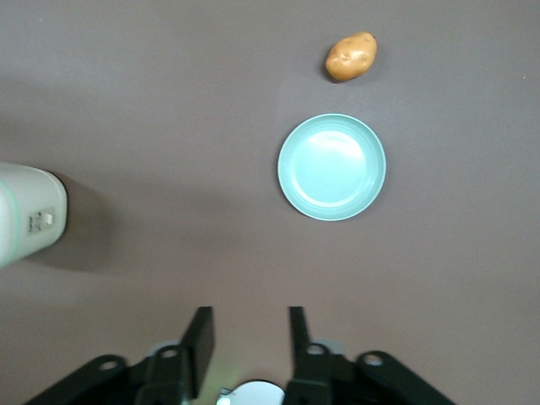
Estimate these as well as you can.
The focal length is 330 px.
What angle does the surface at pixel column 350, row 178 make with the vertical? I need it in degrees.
88°
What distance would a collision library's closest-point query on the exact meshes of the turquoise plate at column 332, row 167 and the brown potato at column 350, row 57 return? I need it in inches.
2 inches
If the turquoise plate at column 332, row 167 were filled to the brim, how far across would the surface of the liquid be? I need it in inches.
7 inches
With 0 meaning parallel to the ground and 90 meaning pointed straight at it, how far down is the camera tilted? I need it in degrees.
80°
